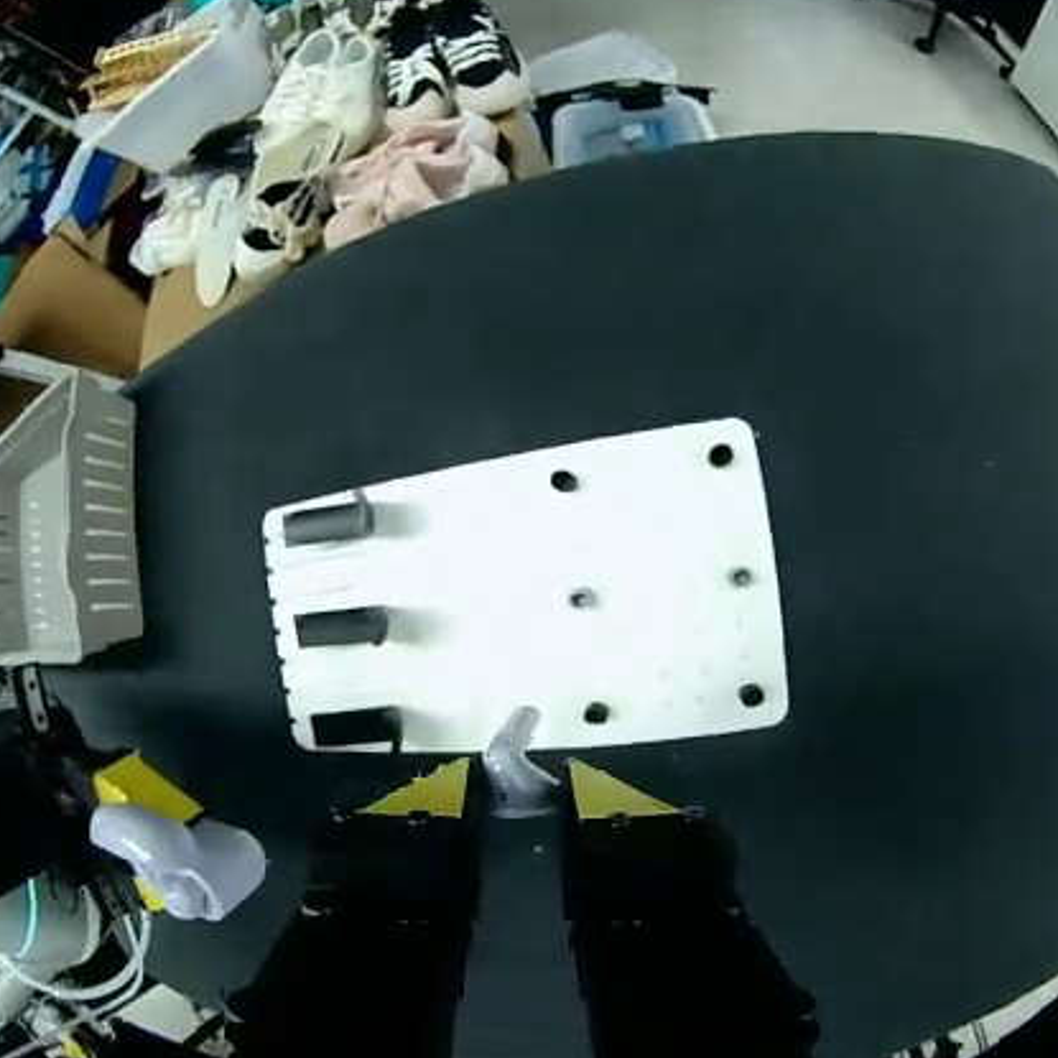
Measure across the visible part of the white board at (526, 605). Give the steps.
Actual span ≈ 15.6 cm
Edges: (504, 461), (549, 748)
Span in pixels = √((549 - 504)² + (748 - 461)²) = 291 px
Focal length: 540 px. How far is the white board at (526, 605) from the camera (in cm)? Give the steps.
Distance = focal length × actual span / span in pixels = 540 × 15.6 / 291 = 28.9 cm
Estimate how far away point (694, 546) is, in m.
0.257
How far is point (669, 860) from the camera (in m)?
0.086
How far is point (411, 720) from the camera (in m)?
0.299
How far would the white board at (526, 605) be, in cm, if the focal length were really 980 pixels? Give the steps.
Distance = focal length × actual span / span in pixels = 980 × 15.6 / 291 = 52.5 cm
